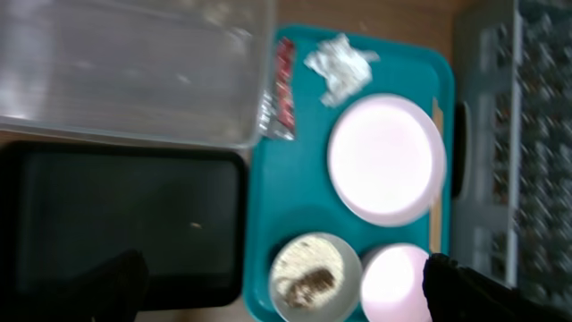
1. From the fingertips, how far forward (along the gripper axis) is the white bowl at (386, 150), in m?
0.329 m
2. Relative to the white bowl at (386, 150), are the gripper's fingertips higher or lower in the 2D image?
lower
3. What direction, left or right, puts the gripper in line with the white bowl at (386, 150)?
right
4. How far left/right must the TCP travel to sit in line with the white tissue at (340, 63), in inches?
right 2.9 in
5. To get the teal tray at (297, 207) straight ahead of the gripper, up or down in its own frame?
down
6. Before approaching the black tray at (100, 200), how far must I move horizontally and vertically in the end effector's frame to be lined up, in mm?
left 229 mm, down 126 mm
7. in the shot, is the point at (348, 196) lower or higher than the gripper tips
higher
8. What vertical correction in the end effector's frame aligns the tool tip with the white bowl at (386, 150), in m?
down 0.105 m
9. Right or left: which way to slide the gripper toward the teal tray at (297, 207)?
right
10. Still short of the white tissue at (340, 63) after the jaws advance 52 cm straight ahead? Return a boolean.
false
